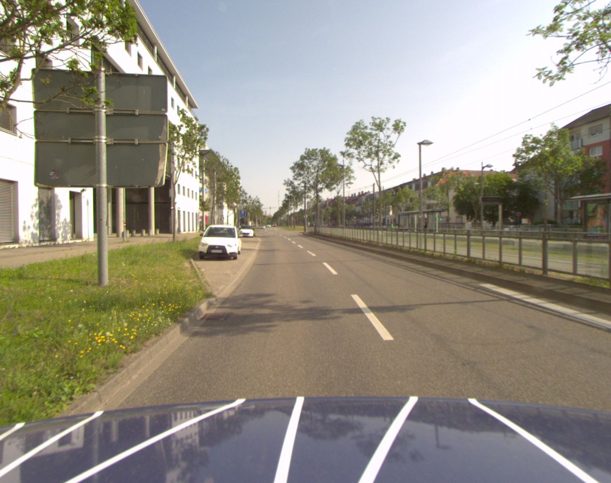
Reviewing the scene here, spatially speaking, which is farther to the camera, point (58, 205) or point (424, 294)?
point (58, 205)

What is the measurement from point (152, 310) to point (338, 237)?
23939mm

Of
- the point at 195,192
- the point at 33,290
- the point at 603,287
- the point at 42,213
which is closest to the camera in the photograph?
the point at 603,287

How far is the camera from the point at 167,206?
1713 inches

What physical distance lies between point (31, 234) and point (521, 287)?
2028cm

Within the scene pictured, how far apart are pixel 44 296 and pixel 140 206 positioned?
1602 inches

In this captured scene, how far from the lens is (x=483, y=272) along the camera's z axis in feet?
30.1

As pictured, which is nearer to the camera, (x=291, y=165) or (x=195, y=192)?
(x=291, y=165)

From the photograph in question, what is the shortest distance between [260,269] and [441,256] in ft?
22.0

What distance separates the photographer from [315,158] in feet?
142

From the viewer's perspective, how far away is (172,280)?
32.0 feet

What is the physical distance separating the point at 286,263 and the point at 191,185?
40.2 m

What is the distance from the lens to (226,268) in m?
12.9

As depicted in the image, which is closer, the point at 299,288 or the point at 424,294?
the point at 424,294

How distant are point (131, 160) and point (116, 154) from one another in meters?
0.31

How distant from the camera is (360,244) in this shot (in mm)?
21774

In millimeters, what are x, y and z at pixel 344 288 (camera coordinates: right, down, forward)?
(976, 1188, 8629)

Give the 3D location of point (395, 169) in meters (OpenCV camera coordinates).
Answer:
(5.53, -4.45, 20.65)

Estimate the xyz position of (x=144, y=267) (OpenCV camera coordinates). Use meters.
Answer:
(-5.26, 0.83, 10.84)

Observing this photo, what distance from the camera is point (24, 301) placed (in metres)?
5.93

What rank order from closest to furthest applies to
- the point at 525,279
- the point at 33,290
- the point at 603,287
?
the point at 603,287 < the point at 33,290 < the point at 525,279

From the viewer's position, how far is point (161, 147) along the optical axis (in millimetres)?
7300

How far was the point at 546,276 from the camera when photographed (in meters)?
7.36
